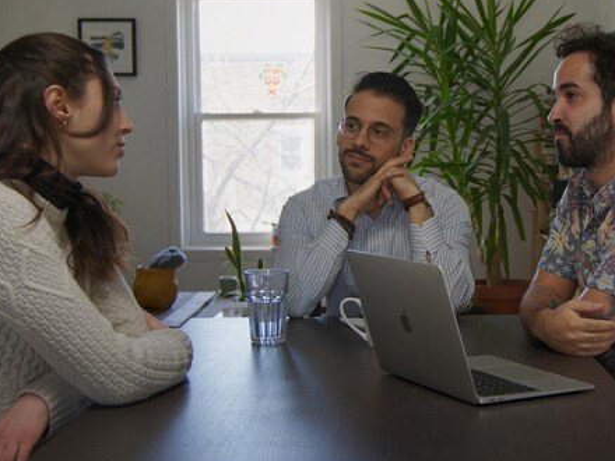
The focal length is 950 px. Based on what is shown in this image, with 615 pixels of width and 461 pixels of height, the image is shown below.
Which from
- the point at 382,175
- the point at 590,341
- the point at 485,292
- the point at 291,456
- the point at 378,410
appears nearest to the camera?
the point at 291,456

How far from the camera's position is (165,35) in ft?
16.8

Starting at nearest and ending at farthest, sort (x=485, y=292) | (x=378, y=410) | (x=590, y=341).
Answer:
1. (x=378, y=410)
2. (x=590, y=341)
3. (x=485, y=292)

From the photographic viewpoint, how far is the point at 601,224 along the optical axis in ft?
5.88

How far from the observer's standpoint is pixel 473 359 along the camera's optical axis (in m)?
1.54

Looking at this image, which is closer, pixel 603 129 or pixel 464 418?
pixel 464 418

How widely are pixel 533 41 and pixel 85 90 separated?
3199mm

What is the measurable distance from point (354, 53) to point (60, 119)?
12.4 ft

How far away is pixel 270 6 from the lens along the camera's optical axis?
5.26 m

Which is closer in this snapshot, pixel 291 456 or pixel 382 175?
pixel 291 456

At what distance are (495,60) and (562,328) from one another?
9.33 feet

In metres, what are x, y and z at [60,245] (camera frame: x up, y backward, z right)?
(-0.02, -1.45, -0.37)

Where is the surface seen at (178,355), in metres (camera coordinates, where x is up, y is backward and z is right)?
(-0.18, -1.37, -0.18)

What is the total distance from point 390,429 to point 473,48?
3390 mm

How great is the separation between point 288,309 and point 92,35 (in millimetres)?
3401

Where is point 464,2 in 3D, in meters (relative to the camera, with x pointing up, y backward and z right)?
(1.21, -5.00, 0.83)

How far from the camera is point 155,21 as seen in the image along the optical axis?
5.13 metres

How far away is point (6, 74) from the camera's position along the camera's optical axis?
1388 millimetres

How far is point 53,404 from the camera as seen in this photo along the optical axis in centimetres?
130

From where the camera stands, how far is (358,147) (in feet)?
7.65

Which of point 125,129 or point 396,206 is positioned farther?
point 396,206

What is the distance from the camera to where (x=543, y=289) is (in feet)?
6.24

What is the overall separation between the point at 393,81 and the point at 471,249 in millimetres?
2700
